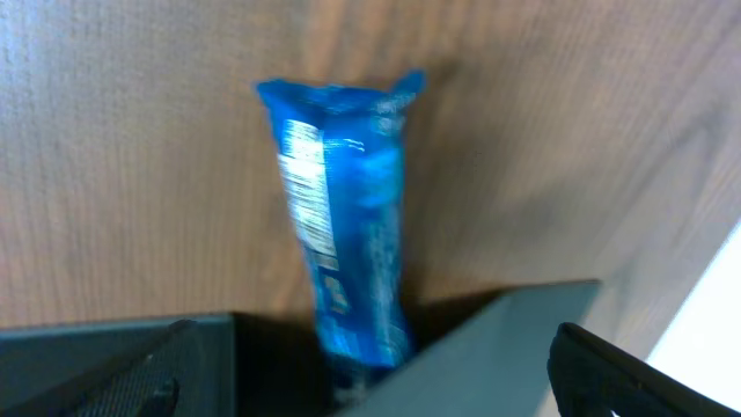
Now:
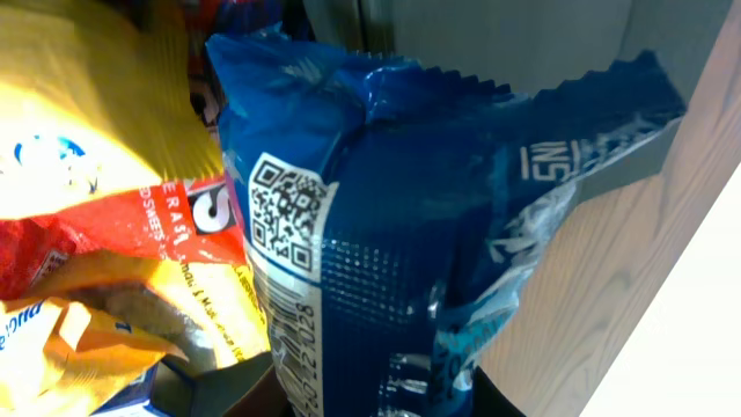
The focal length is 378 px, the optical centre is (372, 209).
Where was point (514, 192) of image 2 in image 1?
moved
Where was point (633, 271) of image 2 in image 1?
out of view
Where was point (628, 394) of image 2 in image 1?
out of view
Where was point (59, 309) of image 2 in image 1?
out of view
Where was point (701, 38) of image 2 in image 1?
[533, 385]
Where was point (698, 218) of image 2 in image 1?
out of view
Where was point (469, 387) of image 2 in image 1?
on the gripper
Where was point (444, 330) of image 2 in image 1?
on the gripper
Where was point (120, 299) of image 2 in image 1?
out of view
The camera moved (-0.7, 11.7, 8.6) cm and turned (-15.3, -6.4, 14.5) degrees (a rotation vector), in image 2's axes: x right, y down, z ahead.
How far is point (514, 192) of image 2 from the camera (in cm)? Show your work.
In image 1: it moved, so can't triangulate
Depth by eye ≈ 5.1 cm
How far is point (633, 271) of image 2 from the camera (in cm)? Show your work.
In image 1: out of view, so can't triangulate
Depth by eye ≈ 37.3 cm
